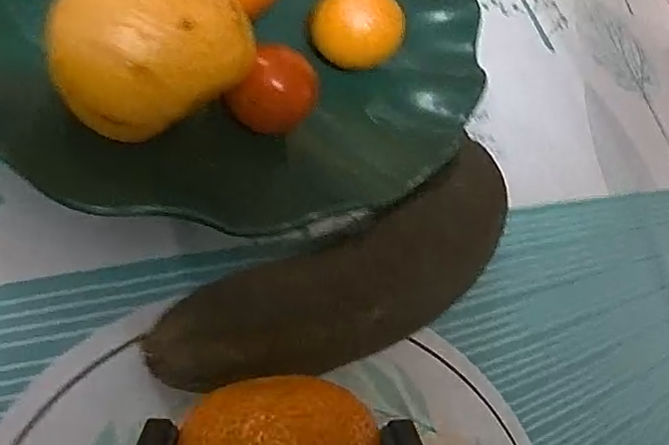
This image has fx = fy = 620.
### If I stand where the camera is, which way do I move my hand to go from the big yellow fruit seen at column 149, row 52 to the dark long fruit seen at column 343, row 295, right or left?
right

### Tap the big yellow fruit seen at column 149, row 52 on its side farthest from the dark long fruit seen at column 343, row 295. Does it scoot right or left as the camera sees it?
right

### Viewing this photo on a small screen that starts at the top and scrolls down, which of the dark long fruit seen at column 343, row 295 or the big yellow fruit seen at column 149, row 52 comes into view first?
the big yellow fruit

### Working up from the photo's lower edge, would the dark long fruit seen at column 343, row 295 be met sooner than the big yellow fruit seen at column 149, row 52?
yes

